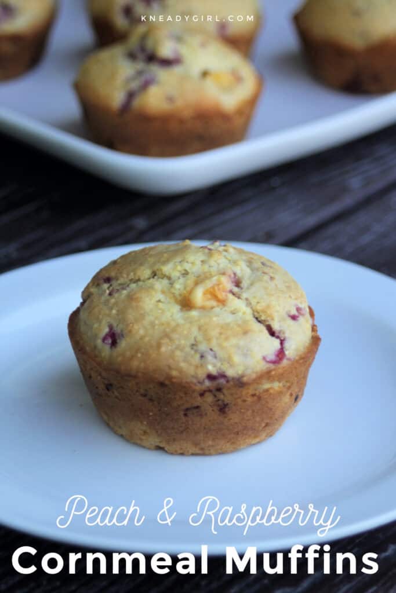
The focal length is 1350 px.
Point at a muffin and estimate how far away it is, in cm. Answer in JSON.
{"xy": [195, 347], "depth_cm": 38.0}
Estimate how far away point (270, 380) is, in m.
0.388
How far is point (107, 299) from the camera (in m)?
0.399
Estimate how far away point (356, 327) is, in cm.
43.1
